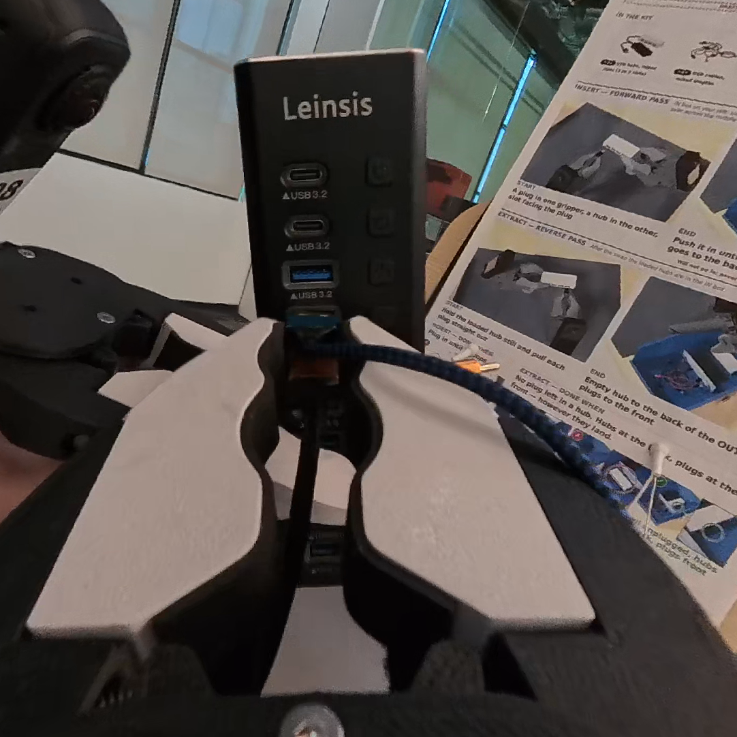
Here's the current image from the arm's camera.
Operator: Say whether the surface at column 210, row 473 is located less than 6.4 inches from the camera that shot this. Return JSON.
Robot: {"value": true}
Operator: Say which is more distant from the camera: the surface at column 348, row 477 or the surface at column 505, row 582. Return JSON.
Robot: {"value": "surface at column 348, row 477"}
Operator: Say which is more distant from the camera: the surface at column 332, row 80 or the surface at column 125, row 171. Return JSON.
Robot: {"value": "surface at column 125, row 171"}
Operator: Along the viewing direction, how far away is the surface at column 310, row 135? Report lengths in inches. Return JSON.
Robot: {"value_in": 5.8}
